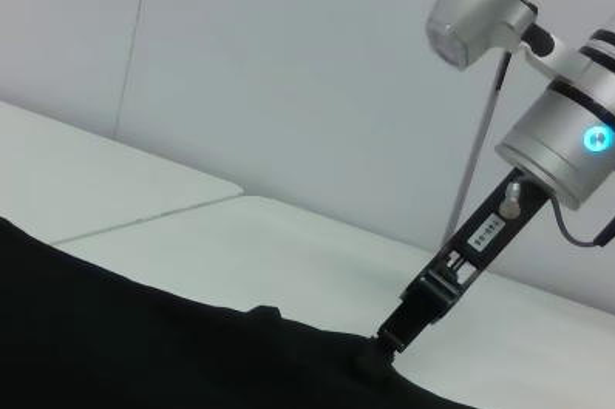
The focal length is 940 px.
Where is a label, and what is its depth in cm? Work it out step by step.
Location: (487, 232)
Edge pixels: (473, 247), (499, 218)
Size in pixels = √((499 - 473)² + (247 - 218)²) = 39 px
True size ≈ 2.0 cm
Depth = focal length · true size / size in pixels = 940 · 2.0 / 39 = 48.2 cm
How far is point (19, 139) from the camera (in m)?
0.881
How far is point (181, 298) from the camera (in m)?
0.585
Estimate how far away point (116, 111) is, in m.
0.956
